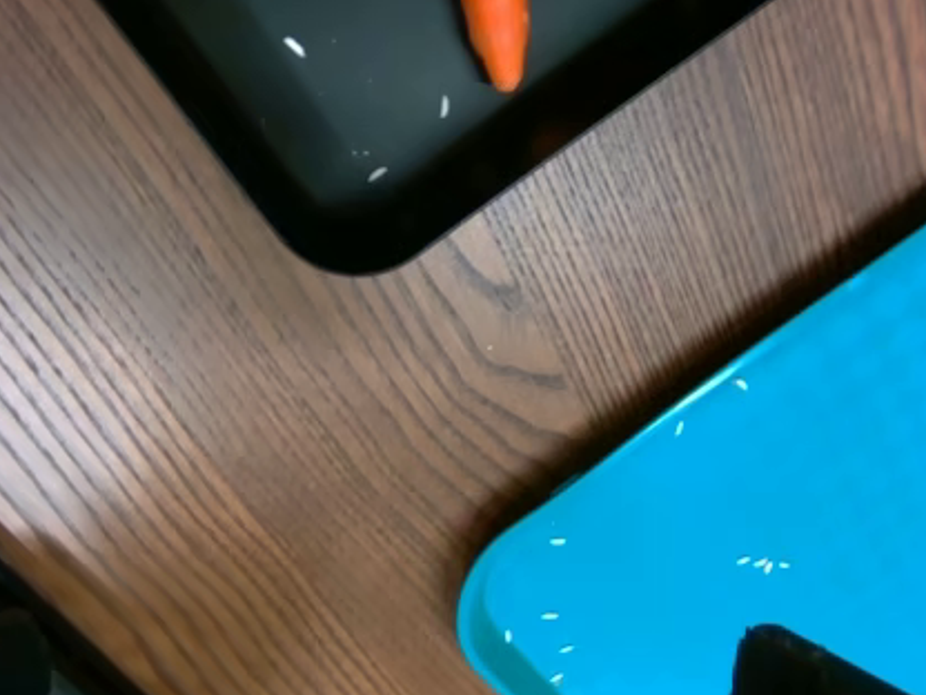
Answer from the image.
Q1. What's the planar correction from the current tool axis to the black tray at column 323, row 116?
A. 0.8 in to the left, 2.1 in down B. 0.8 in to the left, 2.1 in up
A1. B.

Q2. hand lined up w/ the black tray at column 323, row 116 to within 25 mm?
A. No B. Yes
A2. A.

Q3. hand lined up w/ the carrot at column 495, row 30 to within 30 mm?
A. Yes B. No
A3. B.

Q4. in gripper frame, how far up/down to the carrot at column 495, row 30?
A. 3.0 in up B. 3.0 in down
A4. A.

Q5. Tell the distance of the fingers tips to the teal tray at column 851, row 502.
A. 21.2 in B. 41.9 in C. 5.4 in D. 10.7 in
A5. D.

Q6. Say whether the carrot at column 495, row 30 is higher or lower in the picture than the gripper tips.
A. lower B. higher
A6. B.

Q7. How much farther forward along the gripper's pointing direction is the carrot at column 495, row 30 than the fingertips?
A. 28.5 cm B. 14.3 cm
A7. B.

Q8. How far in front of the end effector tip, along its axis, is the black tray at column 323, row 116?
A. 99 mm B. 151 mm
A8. B.

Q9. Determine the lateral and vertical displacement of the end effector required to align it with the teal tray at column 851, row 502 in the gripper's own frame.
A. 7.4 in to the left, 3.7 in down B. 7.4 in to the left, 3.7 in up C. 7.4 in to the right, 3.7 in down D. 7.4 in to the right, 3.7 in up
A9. C.

